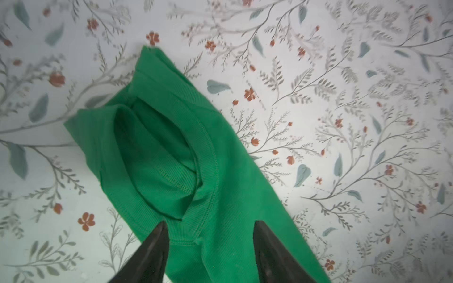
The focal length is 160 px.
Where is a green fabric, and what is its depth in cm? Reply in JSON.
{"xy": [173, 167], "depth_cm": 17.8}
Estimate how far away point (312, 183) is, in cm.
21.8
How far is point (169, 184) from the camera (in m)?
0.177
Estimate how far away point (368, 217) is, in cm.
22.7
